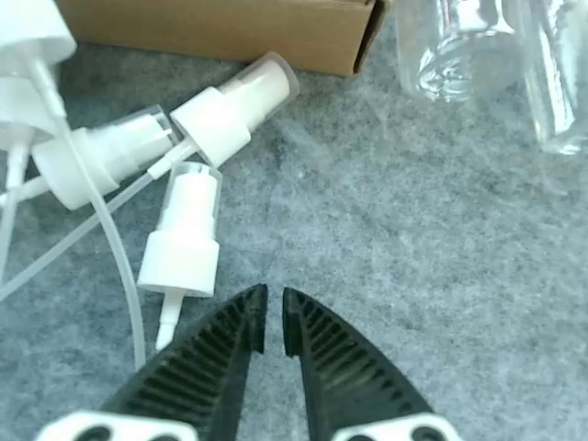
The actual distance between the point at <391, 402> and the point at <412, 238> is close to 7.2 centimetres.
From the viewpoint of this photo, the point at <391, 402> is 8.4 centimetres away.
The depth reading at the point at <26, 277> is 13.7 centimetres.
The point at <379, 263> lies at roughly 14.4 centimetres from the camera.
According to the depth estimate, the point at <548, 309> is 14.4 centimetres from the camera.
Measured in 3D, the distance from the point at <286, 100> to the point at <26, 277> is 10.5 centimetres.
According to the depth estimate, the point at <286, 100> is 14.5 centimetres from the camera.
